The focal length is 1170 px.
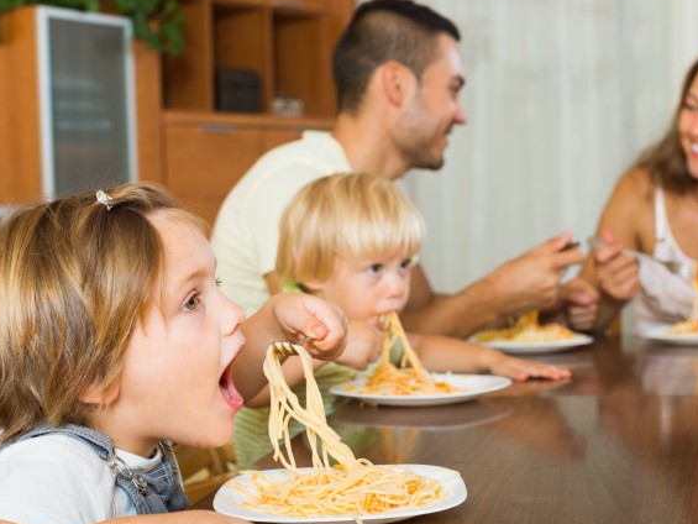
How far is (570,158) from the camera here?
5529 millimetres

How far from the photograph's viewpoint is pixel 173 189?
5.27m

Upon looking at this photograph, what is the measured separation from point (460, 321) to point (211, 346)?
5.14 ft

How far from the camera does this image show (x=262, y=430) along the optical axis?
210cm

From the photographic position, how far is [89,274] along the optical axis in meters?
1.17

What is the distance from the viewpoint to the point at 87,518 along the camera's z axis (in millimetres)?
1109

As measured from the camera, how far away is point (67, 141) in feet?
16.1

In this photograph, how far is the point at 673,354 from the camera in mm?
2416

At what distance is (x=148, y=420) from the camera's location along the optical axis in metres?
1.23

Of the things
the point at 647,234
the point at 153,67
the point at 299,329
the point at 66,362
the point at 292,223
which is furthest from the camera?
the point at 153,67

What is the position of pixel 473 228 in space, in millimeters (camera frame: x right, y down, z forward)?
(629, -171, 5879)

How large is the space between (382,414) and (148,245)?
0.66 metres

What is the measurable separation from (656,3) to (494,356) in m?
3.48

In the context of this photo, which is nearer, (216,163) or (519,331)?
(519,331)

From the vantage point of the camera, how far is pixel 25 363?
3.82 ft

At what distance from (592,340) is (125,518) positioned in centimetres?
175

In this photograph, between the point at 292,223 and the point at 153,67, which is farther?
the point at 153,67

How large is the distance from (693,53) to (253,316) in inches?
155

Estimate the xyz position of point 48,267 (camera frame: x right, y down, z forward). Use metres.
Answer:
(-0.30, 0.01, 1.17)

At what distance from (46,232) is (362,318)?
1007 mm

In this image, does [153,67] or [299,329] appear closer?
[299,329]

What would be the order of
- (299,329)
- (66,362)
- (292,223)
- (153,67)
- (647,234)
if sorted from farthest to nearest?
(153,67) → (647,234) → (292,223) → (299,329) → (66,362)

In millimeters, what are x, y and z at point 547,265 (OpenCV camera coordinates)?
(446, 7, 2612)
